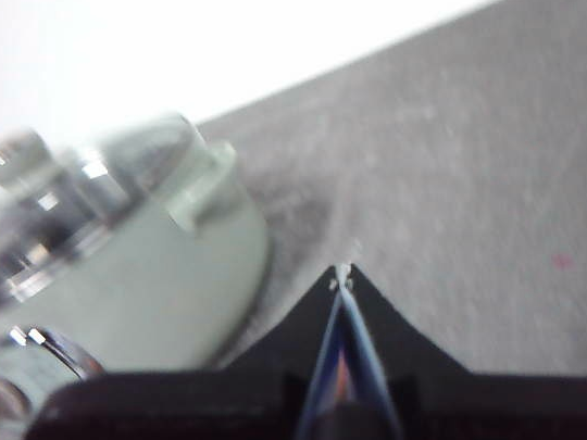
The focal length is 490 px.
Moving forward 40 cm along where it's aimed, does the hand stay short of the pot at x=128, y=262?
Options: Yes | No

No

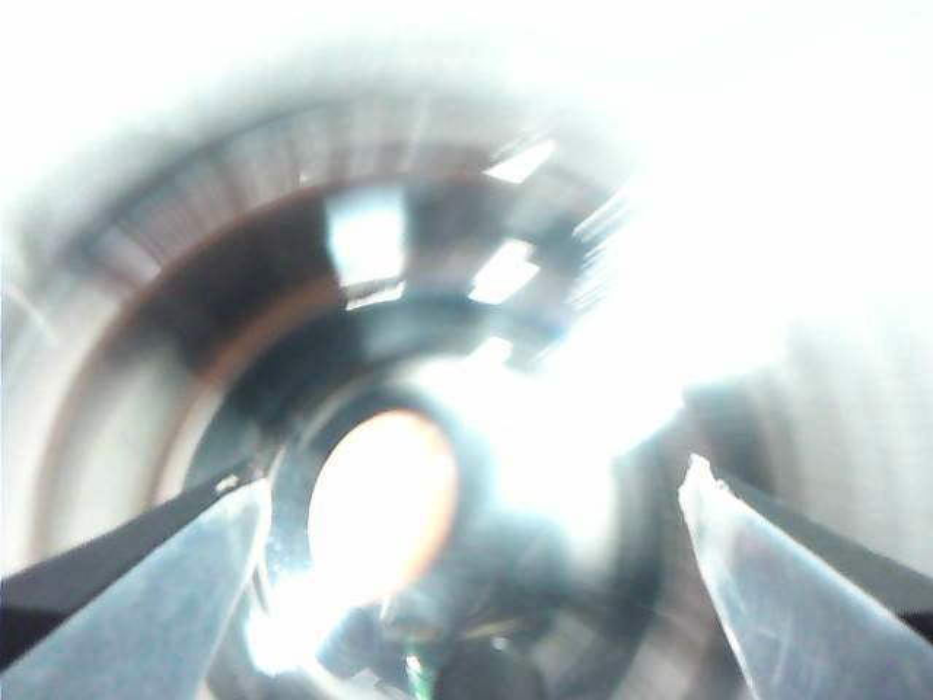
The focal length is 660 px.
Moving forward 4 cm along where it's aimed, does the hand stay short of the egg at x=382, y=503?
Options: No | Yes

Yes

